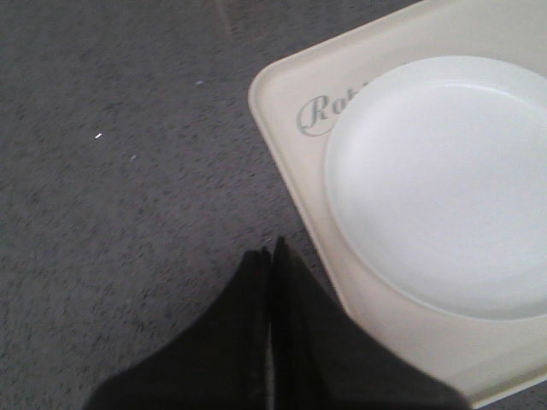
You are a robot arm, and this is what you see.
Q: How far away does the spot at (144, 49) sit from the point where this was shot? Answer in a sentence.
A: Along the camera's viewing axis, the spot at (144, 49) is 374 millimetres out.
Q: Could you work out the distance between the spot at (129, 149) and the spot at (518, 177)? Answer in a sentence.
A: The spot at (518, 177) lies at a distance from the spot at (129, 149) of about 286 millimetres.
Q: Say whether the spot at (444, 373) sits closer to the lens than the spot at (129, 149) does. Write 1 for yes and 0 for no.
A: 1
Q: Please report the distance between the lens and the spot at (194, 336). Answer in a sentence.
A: The spot at (194, 336) is at a depth of 72 millimetres.
